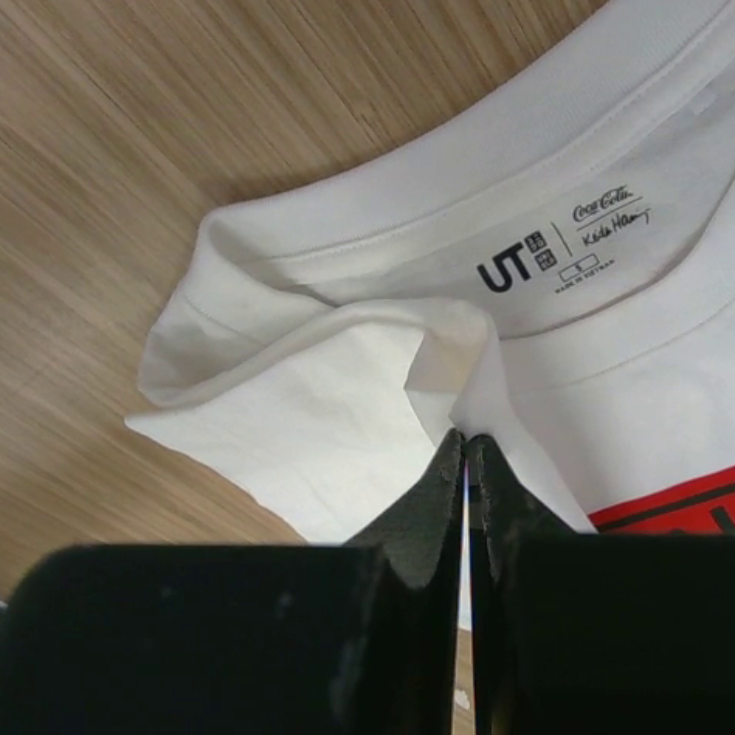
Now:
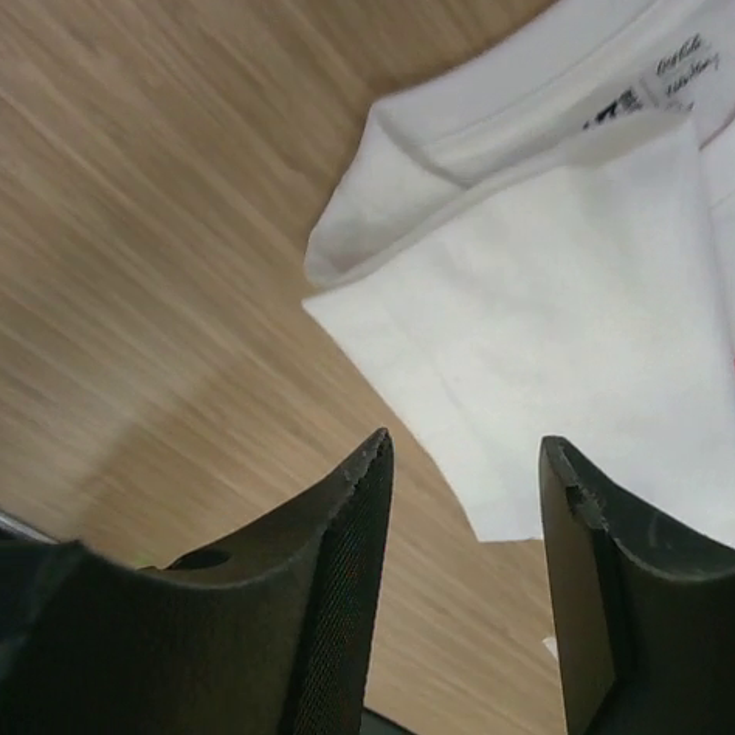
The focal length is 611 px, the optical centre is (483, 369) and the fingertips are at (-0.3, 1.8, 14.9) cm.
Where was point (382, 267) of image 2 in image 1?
[216, 398]
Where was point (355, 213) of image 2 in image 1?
[194, 325]
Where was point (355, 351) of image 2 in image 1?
[207, 459]
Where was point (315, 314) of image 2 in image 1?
[146, 432]
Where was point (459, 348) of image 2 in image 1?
[328, 462]
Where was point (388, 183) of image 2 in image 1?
[230, 300]
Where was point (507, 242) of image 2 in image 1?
[378, 371]
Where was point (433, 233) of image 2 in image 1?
[278, 364]
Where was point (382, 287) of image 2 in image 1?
[219, 415]
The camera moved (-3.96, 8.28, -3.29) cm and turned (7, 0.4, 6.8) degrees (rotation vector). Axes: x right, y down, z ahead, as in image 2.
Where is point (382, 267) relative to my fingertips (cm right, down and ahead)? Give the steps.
Match in image 1: (216, 398)
Lens distortion: small
With the camera's turn undone = (216, 398) rotated by (-7, -0.4, -6.8) degrees = (216, 506)
Shift in y = 506 − 267 = 239 px
Pixels from centre = 506 − 369 = 137 px
Depth = (focal length × move down − pixels from centre × move ahead) / shift = (611 × 8.28 − 137 × (-3.29)) / 239 = (5059.08 − (-450.73)) / 239 = 5509.81 / 239 = 23.1 cm
Right of the camera = (x − centre x) × depth / focal length = (382 − 483) × 23.1 / 611 = -3.8 cm
Down from the camera = (y − centre y) × depth / focal length = (267 − 369) × 23.1 / 611 = -3.9 cm
Offset = (right, down, depth) − fingertips = (-3.8, -3.9, 23.1) − (-0.3, 1.8, 14.9) = (-3.5, -5.7, 8.2) cm
Between the fingers? no
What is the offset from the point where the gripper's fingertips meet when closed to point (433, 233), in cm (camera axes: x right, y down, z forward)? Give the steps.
Match in image 1: (278, 364)
Lens distortion: small
With the camera's turn undone = (278, 364) rotated by (-7, -0.4, -6.8) degrees = (277, 464)
Shift in y = 464 − 233 = 231 px
Pixels from centre = 464 − 369 = 95 px
Depth = (focal length × move down − pixels from centre × move ahead) / shift = (611 × 8.28 − 95 × (-3.29)) / 231 = (5059.08 − (-312.55)) / 231 = 5371.63 / 231 = 23.3 cm
Right of the camera = (x − centre x) × depth / focal length = (433 − 483) × 23.3 / 611 = -1.9 cm
Down from the camera = (y − centre y) × depth / focal length = (233 − 369) × 23.3 / 611 = -5.2 cm
Offset = (right, down, depth) − fingertips = (-1.9, -5.2, 23.3) − (-0.3, 1.8, 14.9) = (-1.6, -7.0, 8.4) cm
Between the fingers? no
